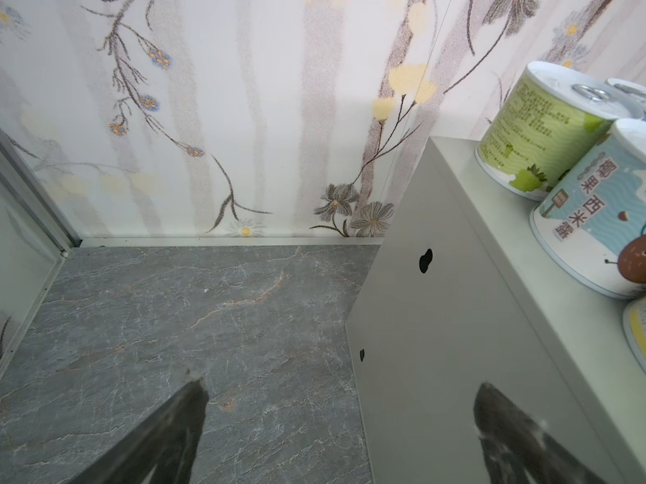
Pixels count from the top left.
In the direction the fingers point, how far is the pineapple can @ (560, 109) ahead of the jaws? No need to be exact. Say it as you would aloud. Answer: eleven centimetres
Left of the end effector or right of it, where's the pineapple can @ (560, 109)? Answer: right
